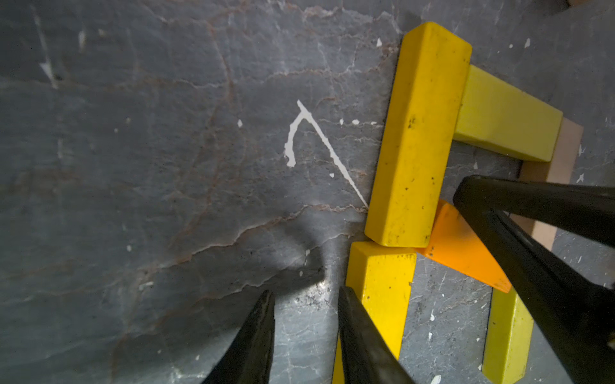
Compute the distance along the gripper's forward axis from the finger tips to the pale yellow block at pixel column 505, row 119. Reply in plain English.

52 millimetres forward.

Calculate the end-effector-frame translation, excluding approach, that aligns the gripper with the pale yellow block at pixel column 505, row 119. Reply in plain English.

Move 104 millimetres right and 65 millimetres up to align with the pale yellow block at pixel column 505, row 119.

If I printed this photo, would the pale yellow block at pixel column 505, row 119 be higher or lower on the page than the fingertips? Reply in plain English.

In the photo, the pale yellow block at pixel column 505, row 119 appears higher than the fingertips.

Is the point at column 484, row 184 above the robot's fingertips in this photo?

Yes.

